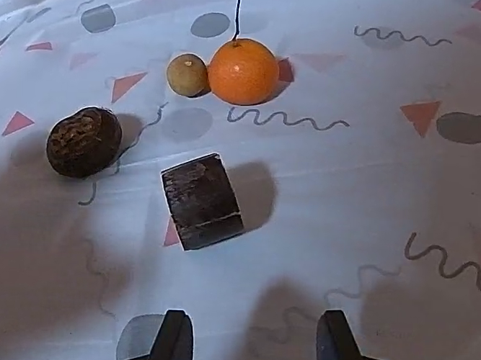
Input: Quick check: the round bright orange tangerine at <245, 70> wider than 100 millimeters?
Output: No.
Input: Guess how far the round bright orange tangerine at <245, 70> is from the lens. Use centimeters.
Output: Around 24 centimeters.
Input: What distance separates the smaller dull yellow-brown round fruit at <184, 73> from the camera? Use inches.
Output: Around 10 inches.
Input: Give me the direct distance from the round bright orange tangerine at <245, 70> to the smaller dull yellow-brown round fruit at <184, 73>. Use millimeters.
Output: Around 42 millimeters.
